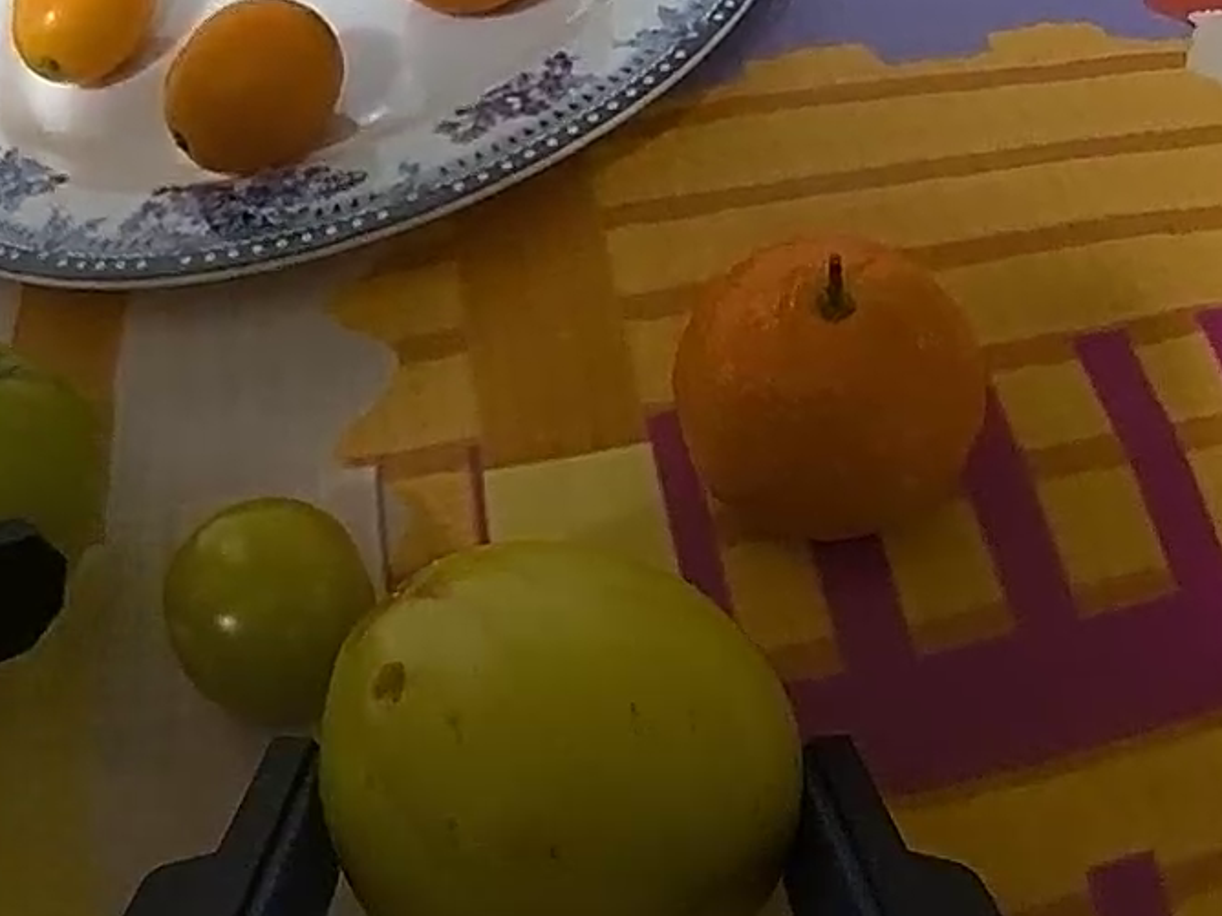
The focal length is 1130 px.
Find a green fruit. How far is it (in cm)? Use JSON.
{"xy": [558, 757], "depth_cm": 9.2}
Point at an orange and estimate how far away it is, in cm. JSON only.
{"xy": [833, 379], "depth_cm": 13.2}
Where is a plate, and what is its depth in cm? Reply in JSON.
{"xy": [30, 180], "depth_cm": 20.8}
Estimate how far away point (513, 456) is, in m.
0.17
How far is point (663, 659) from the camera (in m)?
0.10
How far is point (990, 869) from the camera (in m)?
0.13
